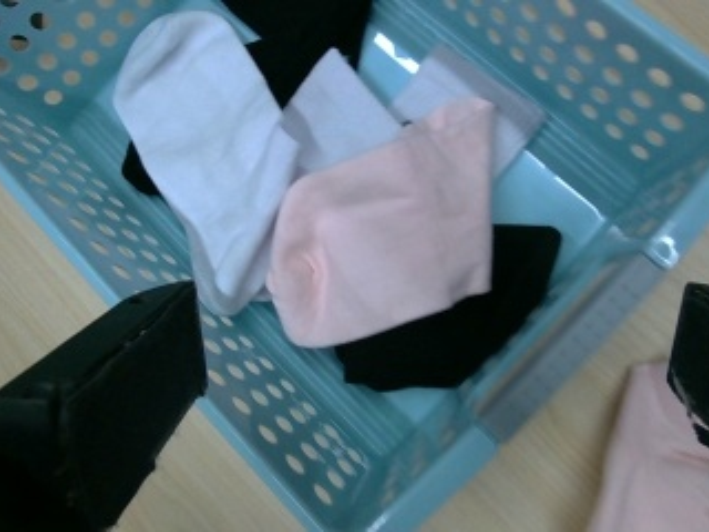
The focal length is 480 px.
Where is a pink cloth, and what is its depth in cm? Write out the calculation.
Pixel: (382, 236)
Opposite edges: (268, 285), (489, 187)
Size in pixels = √((489 − 268)² + (285 − 187)²) = 242 px
Real size ≈ 11.4 cm
Depth = focal length × real size ÷ size in pixels = 480 × 11.4 ÷ 242 = 22.6 cm
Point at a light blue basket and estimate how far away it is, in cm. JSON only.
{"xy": [648, 149], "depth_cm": 21.4}
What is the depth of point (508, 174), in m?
0.248
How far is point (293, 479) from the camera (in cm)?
17.0
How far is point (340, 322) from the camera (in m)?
0.224
